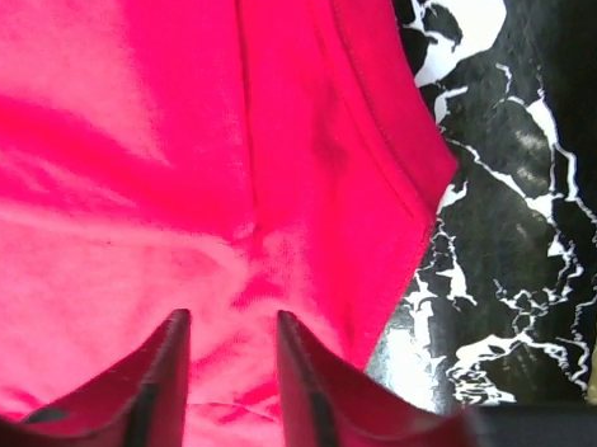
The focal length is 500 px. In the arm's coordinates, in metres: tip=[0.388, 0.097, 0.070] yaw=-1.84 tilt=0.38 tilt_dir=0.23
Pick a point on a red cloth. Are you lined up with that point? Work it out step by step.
Red cloth: pixel (87, 140)
Where the gripper would land: (257, 240)
Offset right in the image ≈ -0.063 m
Offset up in the image ≈ 0.037 m
Image right, in the arm's axes = (cos(yaw), sin(yaw)) = (cos(-1.84), sin(-1.84)) = (-0.266, -0.964)
Image up, in the arm's axes = (-sin(yaw), cos(yaw)) = (0.964, -0.266)
Move = offset right · image right + offset up · image up = -0.063 · (-0.266, -0.964) + 0.037 · (0.964, -0.266) = (0.052, 0.051) m
New position = tip + move = (0.388, 0.097) + (0.052, 0.051) = (0.440, 0.148) m
Length of the move = √(0.052² + 0.051²) = 0.073 m
Lined up (within 0.02 m)? 0.073 ≥ 0.02, so no
